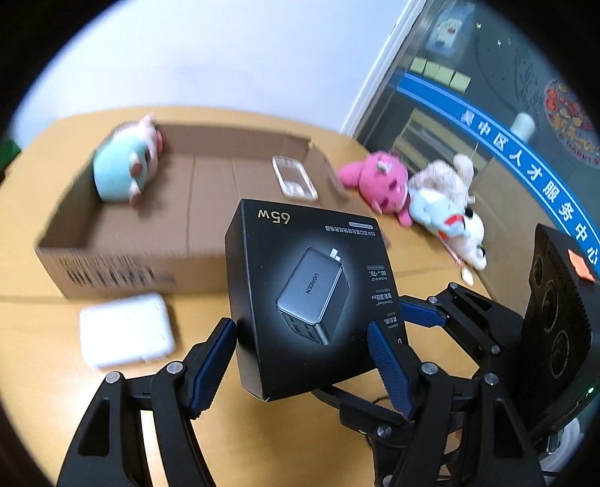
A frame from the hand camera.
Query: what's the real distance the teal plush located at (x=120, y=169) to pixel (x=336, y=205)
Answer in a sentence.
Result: The 3D distance between the teal plush located at (x=120, y=169) and pixel (x=336, y=205) comes to 36.6 centimeters.
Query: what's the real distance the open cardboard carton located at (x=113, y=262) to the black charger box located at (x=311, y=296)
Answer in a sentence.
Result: The 3D distance between the open cardboard carton located at (x=113, y=262) and the black charger box located at (x=311, y=296) comes to 17.6 centimeters.
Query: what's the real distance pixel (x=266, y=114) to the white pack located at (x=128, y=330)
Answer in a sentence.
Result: The 3D distance between pixel (x=266, y=114) and the white pack located at (x=128, y=330) comes to 88.6 centimeters.
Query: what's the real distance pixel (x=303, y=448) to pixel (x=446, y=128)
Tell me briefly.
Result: The 3D distance between pixel (x=303, y=448) and pixel (x=446, y=128) comes to 96.4 centimeters.
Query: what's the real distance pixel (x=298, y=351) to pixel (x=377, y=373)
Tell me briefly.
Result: The 3D distance between pixel (x=298, y=351) and pixel (x=377, y=373) comes to 21.8 centimeters.
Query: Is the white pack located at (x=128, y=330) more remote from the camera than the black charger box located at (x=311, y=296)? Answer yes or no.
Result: yes
